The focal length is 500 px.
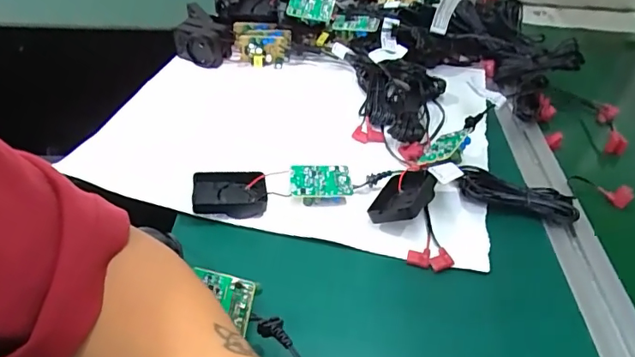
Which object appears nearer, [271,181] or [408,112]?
[271,181]

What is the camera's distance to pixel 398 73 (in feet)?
1.74

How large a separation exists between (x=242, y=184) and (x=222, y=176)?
18 mm

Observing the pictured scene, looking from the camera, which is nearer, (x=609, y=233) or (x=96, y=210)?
(x=96, y=210)

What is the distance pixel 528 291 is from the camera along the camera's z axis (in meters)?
0.35

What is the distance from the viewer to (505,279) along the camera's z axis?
360 mm

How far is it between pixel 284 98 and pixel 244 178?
9.46 inches

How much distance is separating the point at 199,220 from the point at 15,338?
178 millimetres

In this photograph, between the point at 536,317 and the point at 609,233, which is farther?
the point at 609,233

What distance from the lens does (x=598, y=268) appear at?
38.3 cm

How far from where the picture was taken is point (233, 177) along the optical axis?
0.42 metres

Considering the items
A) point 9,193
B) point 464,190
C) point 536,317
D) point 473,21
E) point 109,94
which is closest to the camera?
point 9,193

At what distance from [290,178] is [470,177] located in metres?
0.15

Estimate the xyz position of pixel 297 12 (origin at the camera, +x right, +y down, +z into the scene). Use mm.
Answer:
(-23, -195, 584)

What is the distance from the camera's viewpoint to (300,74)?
611 mm

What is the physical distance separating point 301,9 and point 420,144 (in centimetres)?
23.9

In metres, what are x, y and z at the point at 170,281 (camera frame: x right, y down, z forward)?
(-0.080, 0.055, 0.270)

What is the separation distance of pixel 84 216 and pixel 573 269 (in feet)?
1.08

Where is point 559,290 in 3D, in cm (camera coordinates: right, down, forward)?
(16.9, 7.8, 34.4)

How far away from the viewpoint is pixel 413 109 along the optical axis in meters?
0.48

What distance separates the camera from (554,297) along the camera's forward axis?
0.34 metres

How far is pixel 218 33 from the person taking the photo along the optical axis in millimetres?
576

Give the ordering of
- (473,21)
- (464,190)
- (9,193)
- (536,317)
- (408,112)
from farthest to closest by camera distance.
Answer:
(473,21) > (408,112) > (464,190) > (536,317) > (9,193)
